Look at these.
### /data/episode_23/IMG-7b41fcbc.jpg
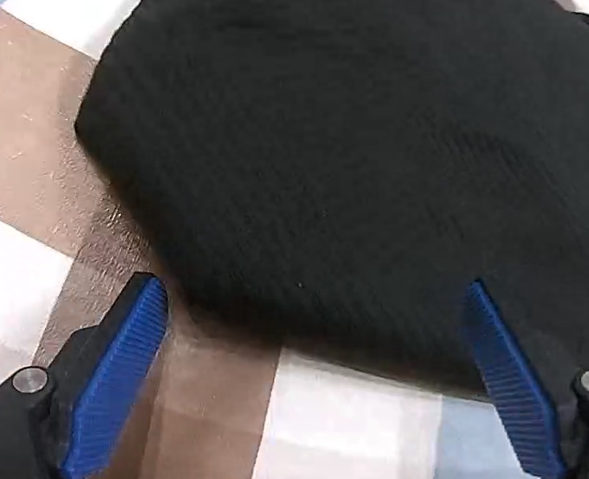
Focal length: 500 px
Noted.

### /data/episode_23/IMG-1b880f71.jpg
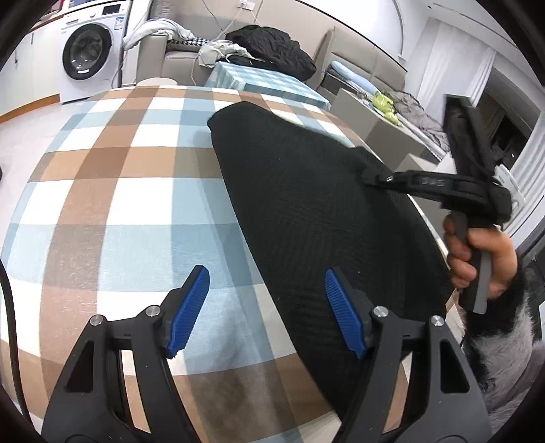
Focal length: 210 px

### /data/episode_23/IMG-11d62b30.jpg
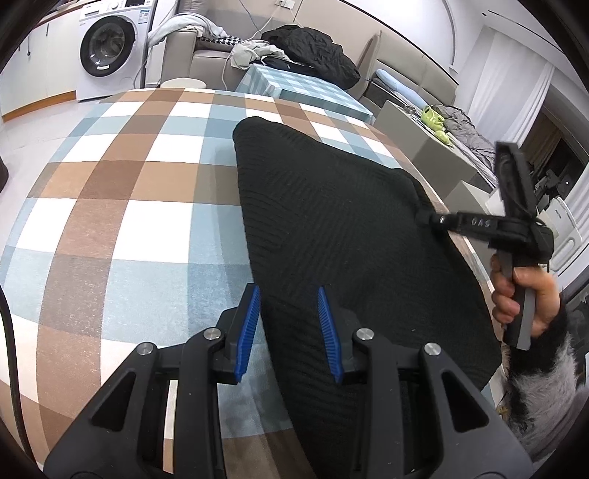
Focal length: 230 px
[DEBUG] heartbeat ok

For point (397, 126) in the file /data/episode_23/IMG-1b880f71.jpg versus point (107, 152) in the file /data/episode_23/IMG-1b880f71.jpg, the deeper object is point (397, 126) in the file /data/episode_23/IMG-1b880f71.jpg.
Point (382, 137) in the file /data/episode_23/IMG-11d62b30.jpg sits 25.4 inches from the camera.
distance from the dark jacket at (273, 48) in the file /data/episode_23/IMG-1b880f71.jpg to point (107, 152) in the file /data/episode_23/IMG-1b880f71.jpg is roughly 77.8 inches
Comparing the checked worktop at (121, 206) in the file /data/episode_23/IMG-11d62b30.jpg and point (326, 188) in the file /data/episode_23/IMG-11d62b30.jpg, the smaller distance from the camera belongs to the checked worktop at (121, 206) in the file /data/episode_23/IMG-11d62b30.jpg.
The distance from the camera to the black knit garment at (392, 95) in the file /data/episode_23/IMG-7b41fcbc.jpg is 8.5 inches.
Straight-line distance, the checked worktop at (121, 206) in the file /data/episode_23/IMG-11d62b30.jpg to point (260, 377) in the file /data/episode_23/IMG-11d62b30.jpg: 8.4 inches.
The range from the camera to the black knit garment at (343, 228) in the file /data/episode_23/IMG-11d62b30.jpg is 9.9 inches.
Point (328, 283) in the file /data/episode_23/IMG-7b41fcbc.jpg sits 6.5 inches from the camera.
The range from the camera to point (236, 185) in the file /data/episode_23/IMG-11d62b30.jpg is 10.5 inches.
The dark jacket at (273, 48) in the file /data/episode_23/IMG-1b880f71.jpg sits 60.0 inches from the camera.
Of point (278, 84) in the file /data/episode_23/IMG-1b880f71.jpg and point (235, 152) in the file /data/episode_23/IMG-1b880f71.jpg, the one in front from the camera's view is point (235, 152) in the file /data/episode_23/IMG-1b880f71.jpg.
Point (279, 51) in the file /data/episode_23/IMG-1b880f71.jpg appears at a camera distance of 60.5 inches.
